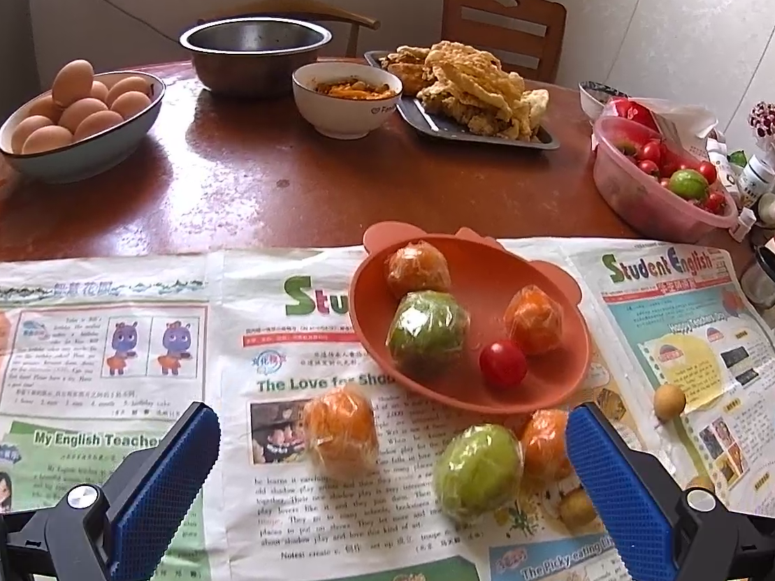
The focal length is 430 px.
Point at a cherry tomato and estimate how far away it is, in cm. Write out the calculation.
Location: (501, 362)
Endpoints: (496, 341), (511, 387)
Apparent span = √((511 - 496)² + (387 - 341)²) = 48 px
Physical span ≈ 2.9 cm
Depth = focal length × physical span / apparent span = 430 × 2.9 / 48 = 26.0 cm
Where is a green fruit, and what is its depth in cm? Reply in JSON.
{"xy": [478, 472], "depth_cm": 18.2}
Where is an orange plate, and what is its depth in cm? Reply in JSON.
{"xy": [486, 273], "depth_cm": 30.6}
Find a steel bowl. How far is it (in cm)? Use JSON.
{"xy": [241, 56], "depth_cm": 38.7}
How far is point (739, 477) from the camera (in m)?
0.232
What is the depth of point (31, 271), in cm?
23.0
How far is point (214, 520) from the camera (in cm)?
17.3
